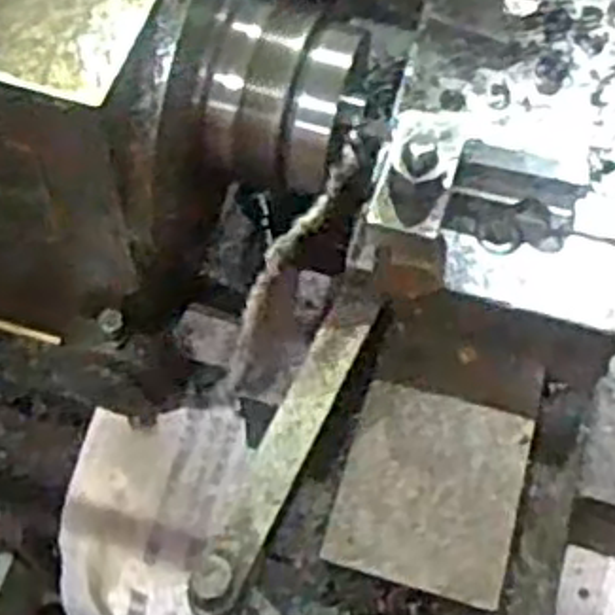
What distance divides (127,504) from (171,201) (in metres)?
0.218

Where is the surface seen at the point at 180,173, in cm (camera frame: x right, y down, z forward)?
(-4.9, -5.2, 42.0)

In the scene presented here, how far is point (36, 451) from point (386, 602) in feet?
0.897

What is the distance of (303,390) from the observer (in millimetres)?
432

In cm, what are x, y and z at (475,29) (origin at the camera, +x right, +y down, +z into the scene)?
(7.5, -12.3, 47.3)

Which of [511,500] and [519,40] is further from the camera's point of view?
[519,40]

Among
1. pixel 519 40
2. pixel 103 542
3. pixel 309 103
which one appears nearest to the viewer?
pixel 309 103

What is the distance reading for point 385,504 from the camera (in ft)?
1.405

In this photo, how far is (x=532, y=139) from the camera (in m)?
0.458

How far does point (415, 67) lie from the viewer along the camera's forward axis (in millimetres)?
474

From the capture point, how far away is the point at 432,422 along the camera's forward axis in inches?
17.49

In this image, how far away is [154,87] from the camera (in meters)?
0.366

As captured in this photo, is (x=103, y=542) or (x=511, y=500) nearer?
(x=511, y=500)

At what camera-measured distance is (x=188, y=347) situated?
50.5cm

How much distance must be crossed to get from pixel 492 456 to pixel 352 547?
6.6 cm

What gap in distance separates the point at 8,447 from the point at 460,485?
0.967 feet

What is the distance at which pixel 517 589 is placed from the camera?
1.414 ft

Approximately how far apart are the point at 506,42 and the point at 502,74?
0.015 m

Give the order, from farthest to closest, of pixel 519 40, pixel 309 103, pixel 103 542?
pixel 103 542 → pixel 519 40 → pixel 309 103

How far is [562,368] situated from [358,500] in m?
0.106

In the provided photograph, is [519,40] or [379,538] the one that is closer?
[379,538]

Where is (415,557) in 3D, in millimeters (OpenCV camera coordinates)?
(40, 92, 420)

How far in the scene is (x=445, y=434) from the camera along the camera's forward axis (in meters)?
0.442
